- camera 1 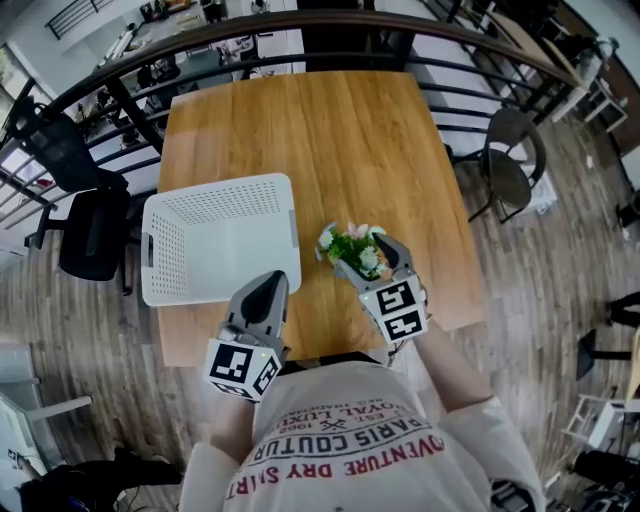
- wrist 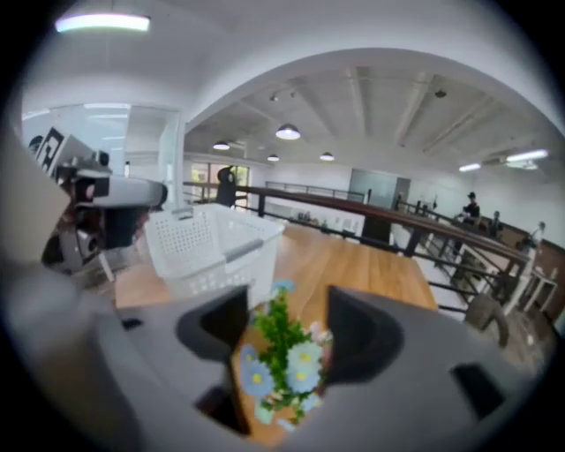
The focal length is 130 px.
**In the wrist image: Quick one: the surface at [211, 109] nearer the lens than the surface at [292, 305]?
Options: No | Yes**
No

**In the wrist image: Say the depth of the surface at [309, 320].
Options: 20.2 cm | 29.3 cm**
29.3 cm

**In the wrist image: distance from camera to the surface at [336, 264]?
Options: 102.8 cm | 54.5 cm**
54.5 cm

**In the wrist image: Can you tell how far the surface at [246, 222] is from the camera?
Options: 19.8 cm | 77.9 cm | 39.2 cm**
39.2 cm

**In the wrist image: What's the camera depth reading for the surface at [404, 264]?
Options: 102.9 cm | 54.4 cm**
54.4 cm

